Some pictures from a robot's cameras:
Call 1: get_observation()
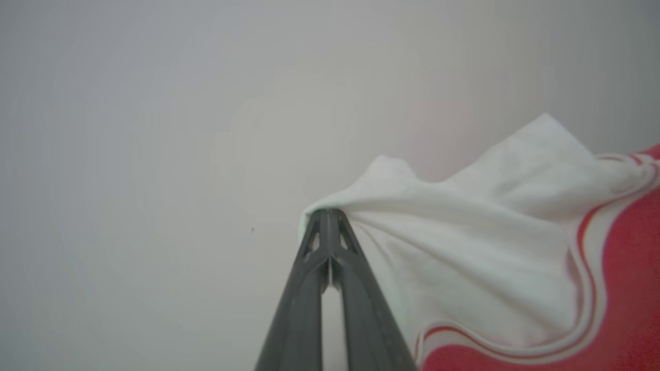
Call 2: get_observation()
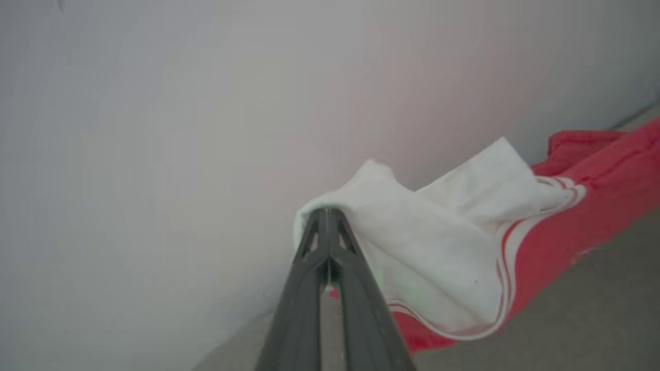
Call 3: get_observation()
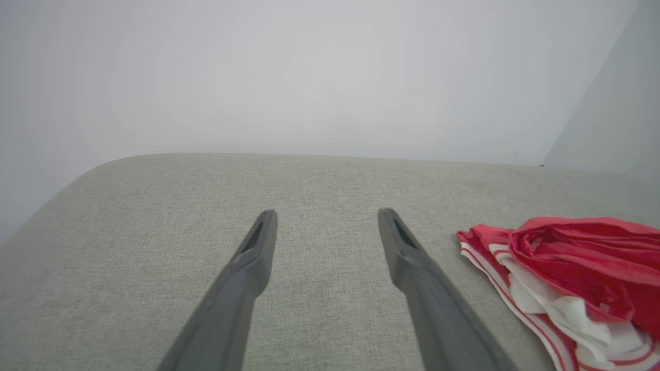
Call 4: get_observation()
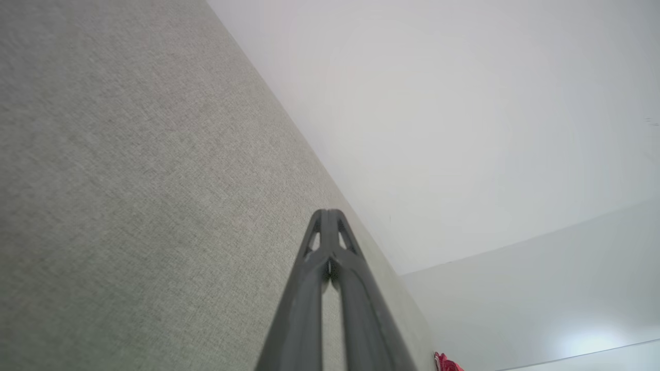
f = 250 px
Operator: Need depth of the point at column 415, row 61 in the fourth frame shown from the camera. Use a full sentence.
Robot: The point at column 415, row 61 in the fourth frame shown is at a depth of 49.8 cm.
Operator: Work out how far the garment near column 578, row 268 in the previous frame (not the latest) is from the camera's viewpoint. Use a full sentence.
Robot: The garment near column 578, row 268 in the previous frame (not the latest) lies at roughly 17.0 cm from the camera.
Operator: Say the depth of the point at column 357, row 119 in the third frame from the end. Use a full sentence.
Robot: The camera depth at the point at column 357, row 119 in the third frame from the end is 33.0 cm.
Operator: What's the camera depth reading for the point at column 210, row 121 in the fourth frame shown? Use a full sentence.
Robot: Relative to the camera, the point at column 210, row 121 in the fourth frame shown sits at a depth of 23.7 cm.
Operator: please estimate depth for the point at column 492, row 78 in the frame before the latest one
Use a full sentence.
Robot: The photo places the point at column 492, row 78 in the frame before the latest one at a depth of 54.9 cm.
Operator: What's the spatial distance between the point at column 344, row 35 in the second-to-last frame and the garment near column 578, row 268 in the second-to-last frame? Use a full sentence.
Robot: The estimated distance from the garment near column 578, row 268 in the second-to-last frame to the point at column 344, row 35 in the second-to-last frame is 45.8 cm.
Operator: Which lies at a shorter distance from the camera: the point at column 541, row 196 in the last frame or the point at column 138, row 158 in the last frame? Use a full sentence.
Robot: Comparing the point at column 541, row 196 in the last frame with the point at column 138, row 158 in the last frame, the nearer to the camera is the point at column 138, row 158 in the last frame.
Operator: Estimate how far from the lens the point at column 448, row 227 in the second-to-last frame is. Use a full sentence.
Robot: The z-distance from the camera to the point at column 448, row 227 in the second-to-last frame is 27.9 cm.
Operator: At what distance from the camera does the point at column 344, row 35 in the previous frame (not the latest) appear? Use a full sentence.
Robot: The point at column 344, row 35 in the previous frame (not the latest) appears at a camera distance of 46.1 cm.
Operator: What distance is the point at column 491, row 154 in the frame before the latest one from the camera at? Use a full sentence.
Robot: The estimated depth of the point at column 491, row 154 in the frame before the latest one from the camera is 66.7 cm.
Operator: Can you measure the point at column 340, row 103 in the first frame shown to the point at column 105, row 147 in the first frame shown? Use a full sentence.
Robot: The point at column 340, row 103 in the first frame shown and the point at column 105, row 147 in the first frame shown are 28.8 cm apart.
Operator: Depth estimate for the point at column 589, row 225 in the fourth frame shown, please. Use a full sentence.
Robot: The distance between the lens and the point at column 589, row 225 in the fourth frame shown is 67.9 cm.
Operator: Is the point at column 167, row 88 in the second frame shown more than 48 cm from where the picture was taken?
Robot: no
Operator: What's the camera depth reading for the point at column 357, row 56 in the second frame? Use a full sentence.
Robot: The photo places the point at column 357, row 56 in the second frame at a depth of 29.5 cm.
